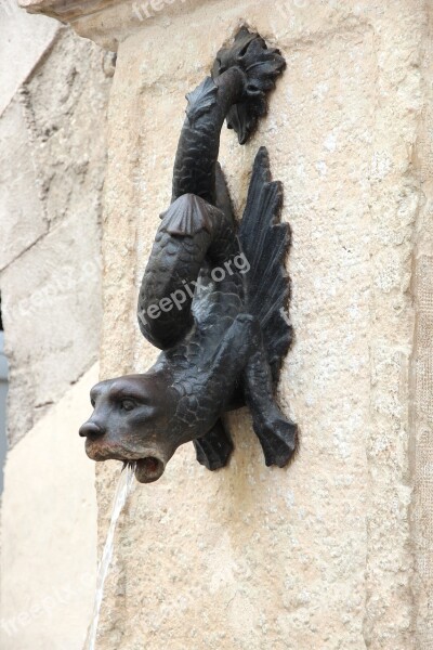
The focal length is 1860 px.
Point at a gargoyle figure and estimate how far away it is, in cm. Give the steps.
Pixel: (207, 295)
Edges: (155, 480), (252, 35)
Span in the image = √((252 - 155)² + (480 - 35)²) = 455 px
Physical span ≈ 58.0 cm
Depth = focal length · physical span / span in the image = 1860 · 58.0 / 455 = 237.1 cm
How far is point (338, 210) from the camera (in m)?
2.328
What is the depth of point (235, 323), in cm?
238.7
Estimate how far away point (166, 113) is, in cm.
260.2
